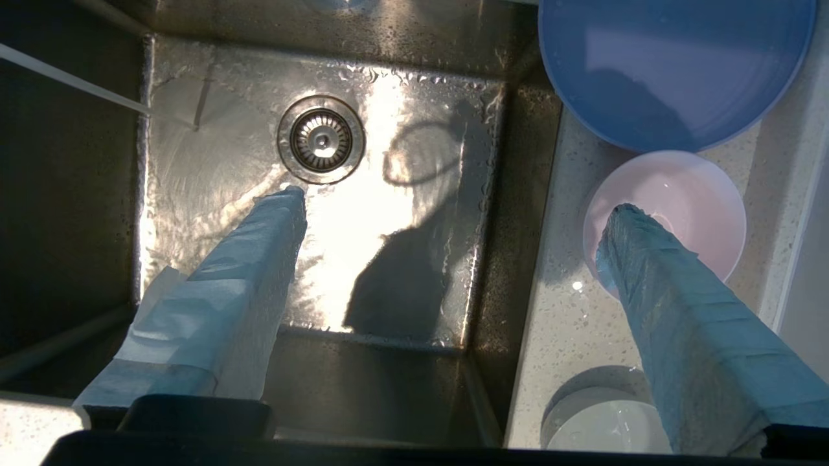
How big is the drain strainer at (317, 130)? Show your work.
Physical size: about 11.5 cm
Endpoints: (310, 97), (330, 182)
Apparent size = sqrt((330 - 310)^2 + (182 - 97)^2) = 87 px
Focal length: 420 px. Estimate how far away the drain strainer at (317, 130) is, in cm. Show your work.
Depth = focal length * physical size / apparent size = 420 * 11.5 / 87 = 55.5 cm
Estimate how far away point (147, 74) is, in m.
0.545
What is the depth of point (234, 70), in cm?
55.3
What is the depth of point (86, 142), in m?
0.477
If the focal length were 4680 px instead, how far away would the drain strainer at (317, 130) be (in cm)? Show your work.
Depth = focal length * physical size / apparent size = 4680 * 11.5 / 87 = 618.6 cm
